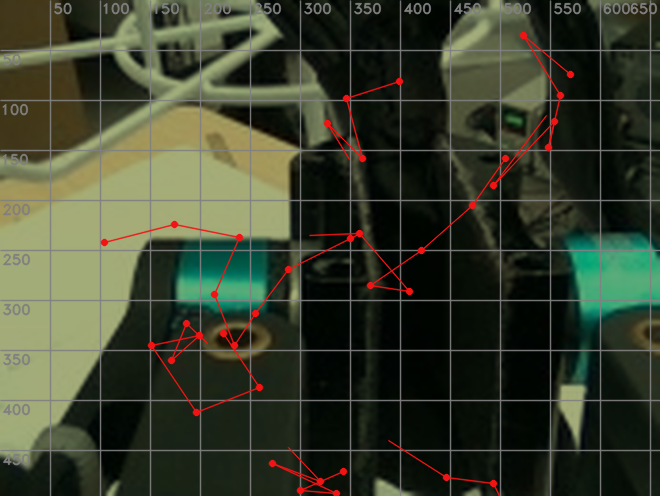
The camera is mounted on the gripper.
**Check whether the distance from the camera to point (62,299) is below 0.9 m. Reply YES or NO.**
YES.

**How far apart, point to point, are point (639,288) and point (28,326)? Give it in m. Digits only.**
0.409

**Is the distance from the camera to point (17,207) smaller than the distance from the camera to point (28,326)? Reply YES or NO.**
NO.

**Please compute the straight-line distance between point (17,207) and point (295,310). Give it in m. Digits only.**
0.535

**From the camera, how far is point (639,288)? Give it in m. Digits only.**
0.084

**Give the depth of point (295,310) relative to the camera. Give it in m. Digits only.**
0.084

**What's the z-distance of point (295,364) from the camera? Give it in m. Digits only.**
0.067

